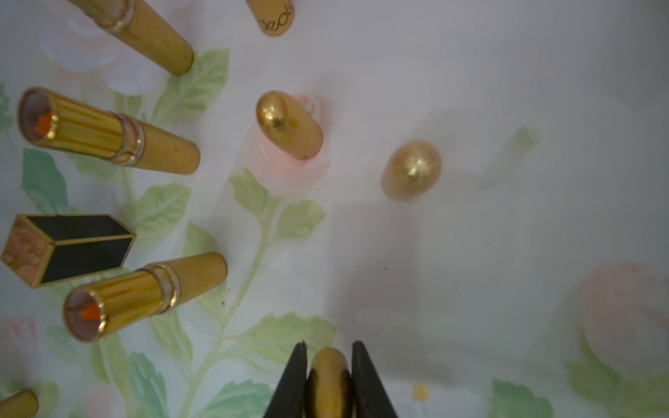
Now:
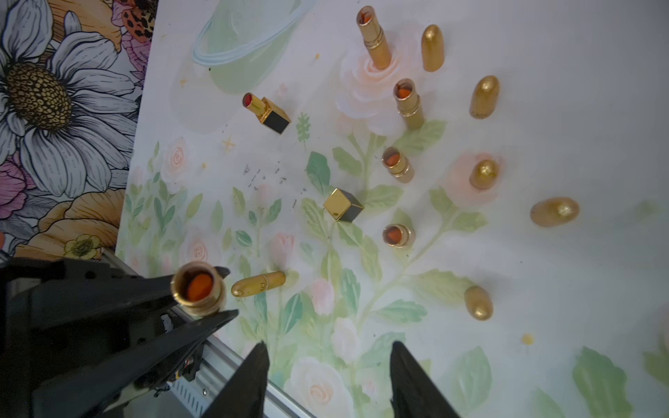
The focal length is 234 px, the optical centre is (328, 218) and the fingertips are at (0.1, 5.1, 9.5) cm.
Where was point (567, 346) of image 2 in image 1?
[475, 385]
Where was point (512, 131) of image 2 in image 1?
[326, 49]
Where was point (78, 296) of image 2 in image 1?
out of view
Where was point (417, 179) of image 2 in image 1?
[208, 164]
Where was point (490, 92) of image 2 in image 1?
out of view
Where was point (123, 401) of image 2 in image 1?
out of view
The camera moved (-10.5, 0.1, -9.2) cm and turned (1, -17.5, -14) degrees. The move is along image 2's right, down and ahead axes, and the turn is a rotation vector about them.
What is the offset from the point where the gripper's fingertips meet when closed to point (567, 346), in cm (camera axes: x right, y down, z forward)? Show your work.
Same point in image 1: (475, 385)
Lens distortion: small
Corrected for the turn = (475, 385) rotated by (-1, 17.5, 14) degrees = (539, 486)
Parallax in y = 486 − 346 = 140 px
Pixels from centre = 486 − 218 = 268 px
Depth = (focal length × move down − pixels from centre × move ahead) / parallax = (234 × 0.1 − 268 × (-9.2)) / 140 = (23.4 − (-2465.6)) / 140 = 2489 / 140 = 17.8 cm
Right of the camera ≈ 18.3 cm
Down from the camera ≈ 9.1 cm
Offset = (right, down, depth) − fingertips = (18.3, 9.1, 17.8) − (0.1, 5.1, 9.5) = (18.2, 4.0, 8.3) cm
Between the fingers? no
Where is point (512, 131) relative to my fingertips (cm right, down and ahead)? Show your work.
Same point in image 1: (326, 49)
Lens distortion: small
Corrected for the turn = (326, 49) rotated by (-1, 17.5, 14) degrees = (443, 57)
Parallax in y = 57 − 131 = -74 px
Pixels from centre = 57 − 218 = -161 px
Depth = (focal length × move down − pixels from centre × move ahead) / parallax = (234 × 0.1 − (-161) × (-9.2)) / (-74) = (23.4 − 1481.2) / (-74) = -1457.8 / (-74) = 19.7 cm
Right of the camera ≈ 15.5 cm
Down from the camera ≈ -6.8 cm
Offset = (right, down, depth) − fingertips = (15.5, -6.8, 19.7) − (0.1, 5.1, 9.5) = (15.4, -11.9, 10.2) cm
Between the fingers? no
